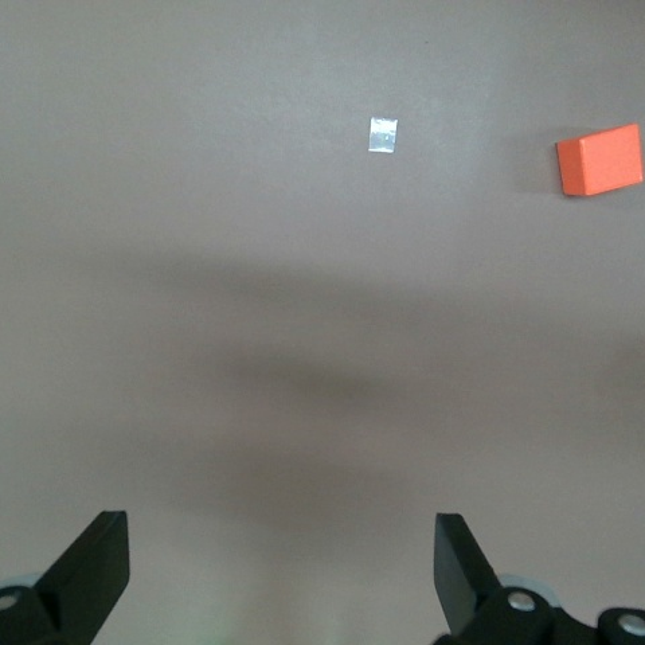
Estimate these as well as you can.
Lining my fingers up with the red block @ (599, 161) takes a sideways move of 25.5 centimeters to the right.
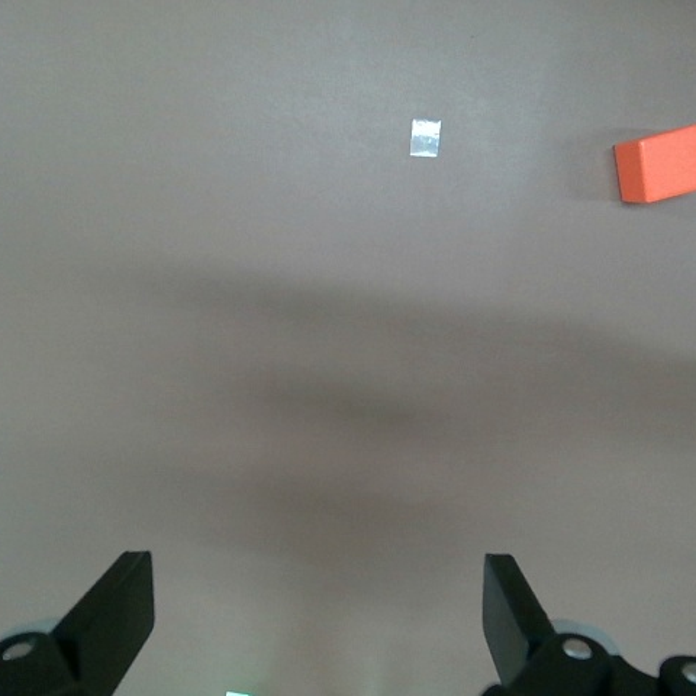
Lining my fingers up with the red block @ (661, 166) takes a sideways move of 25.4 centimeters to the right.
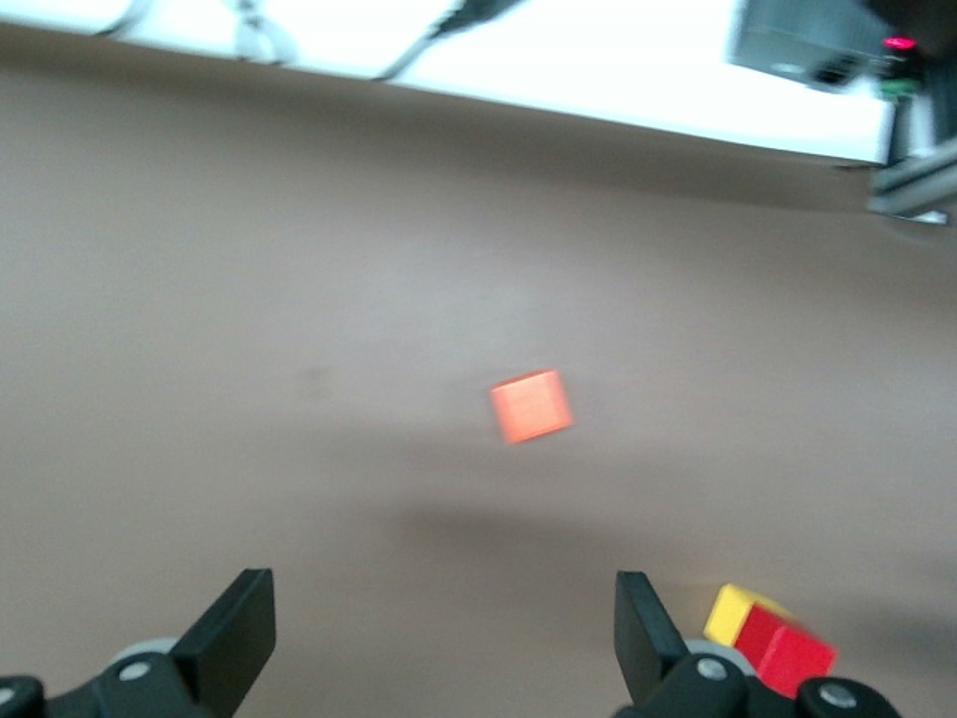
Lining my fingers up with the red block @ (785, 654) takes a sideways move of 24.5 centimeters to the right.
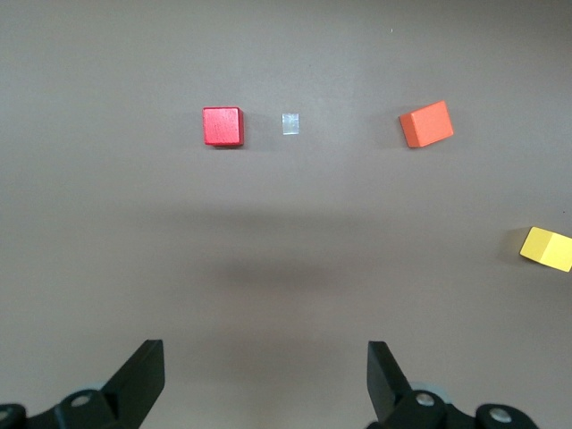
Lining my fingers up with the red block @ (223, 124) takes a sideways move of 7.9 centimeters to the left.
